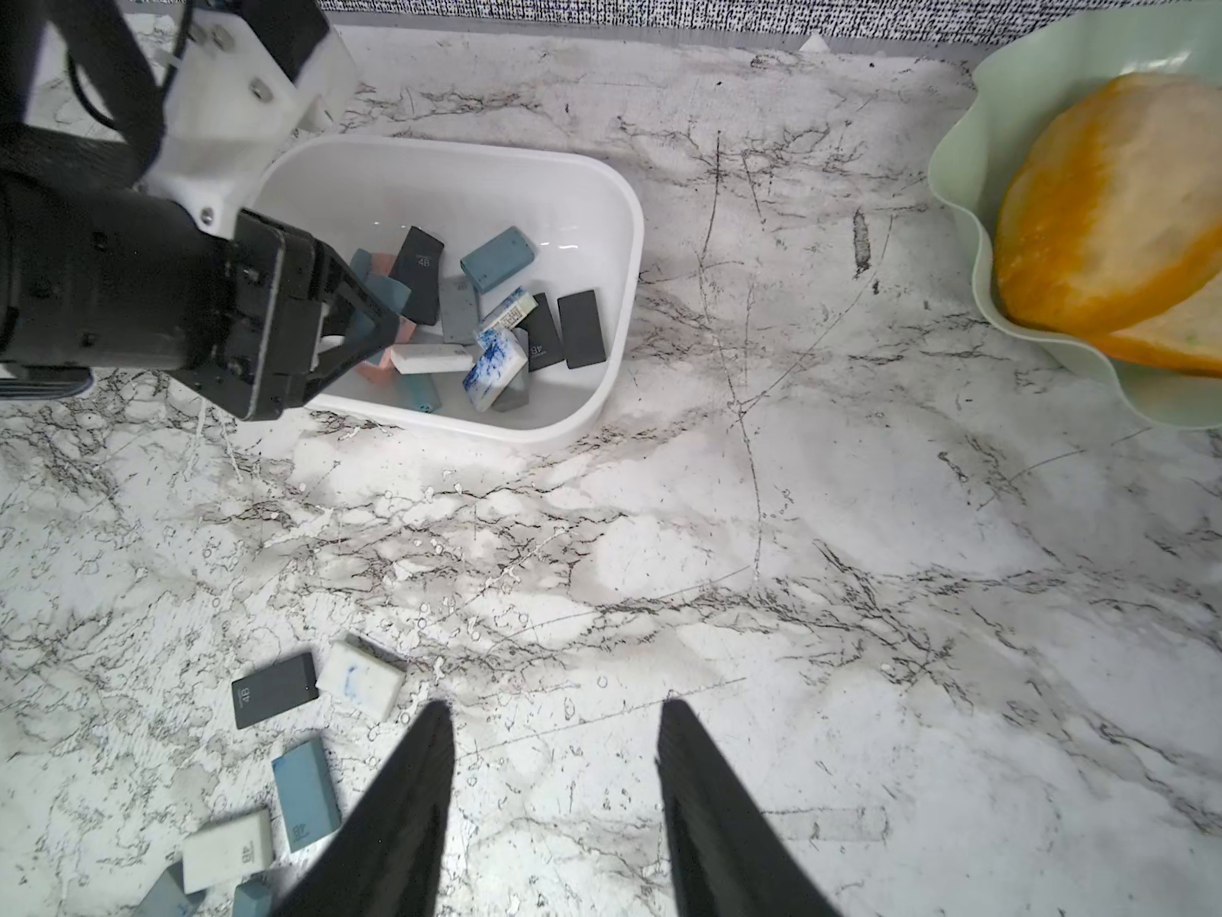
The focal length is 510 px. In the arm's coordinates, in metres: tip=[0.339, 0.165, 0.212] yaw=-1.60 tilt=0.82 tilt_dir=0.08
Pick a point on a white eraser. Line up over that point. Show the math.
White eraser: at (228, 851)
Going straight down, the gripper lands at: (603, 676)
Error right in the picture ~ -0.201 m
Error up in the picture ~ -0.084 m
Picture right, in the arm's axes = (cos(yaw), sin(yaw)) = (cos(-1.60), sin(-1.60)) = (-0.029, -1.000)
Picture up, in the arm's axes = (-sin(yaw), cos(yaw)) = (1.000, -0.029)
Move = error right * picture right + error up * picture up = -0.201 * (-0.029, -1.000) + (-0.084) * (1.000, -0.029) = (-0.078, 0.203) m
New position = tip + move = (0.339, 0.165) + (-0.078, 0.203) = (0.261, 0.368) m
Distance to move = sqrt((-0.078)**2 + 0.203**2) = 0.217 m
Already lined up (within 0.02 m)? 0.217 >= 0.02, so no
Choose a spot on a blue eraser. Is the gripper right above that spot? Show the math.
Blue eraser: at (299, 772)
Going straight down, the gripper lands at: (603, 676)
Error right in the picture ~ -0.167 m
Error up in the picture ~ -0.048 m
Picture right, in the arm's axes = (cos(yaw), sin(yaw)) = (cos(-1.60), sin(-1.60)) = (-0.029, -1.000)
Picture up, in the arm's axes = (-sin(yaw), cos(yaw)) = (1.000, -0.029)
Move = error right * picture right + error up * picture up = -0.167 * (-0.029, -1.000) + (-0.048) * (1.000, -0.029) = (-0.043, 0.168) m
New position = tip + move = (0.339, 0.165) + (-0.043, 0.168) = (0.296, 0.333) m
Distance to move = sqrt((-0.043)**2 + 0.168**2) = 0.173 m
Lined up (within 0.02 m)? 0.173 >= 0.02, so no
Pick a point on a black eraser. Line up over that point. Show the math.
Black eraser: at (274, 689)
Going straight down, the gripper lands at: (603, 676)
Error right in the picture ~ -0.189 m
Error up in the picture ~ -0.010 m
Picture right, in the arm's axes = (cos(yaw), sin(yaw)) = (cos(-1.60), sin(-1.60)) = (-0.029, -1.000)
Picture up, in the arm's axes = (-sin(yaw), cos(yaw)) = (1.000, -0.029)
Move = error right * picture right + error up * picture up = -0.189 * (-0.029, -1.000) + (-0.010) * (1.000, -0.029) = (-0.005, 0.189) m
New position = tip + move = (0.339, 0.165) + (-0.005, 0.189) = (0.334, 0.354) m
Distance to move = sqrt((-0.005)**2 + 0.189**2) = 0.189 m
Already lined up (within 0.02 m)? 0.189 >= 0.02, so no
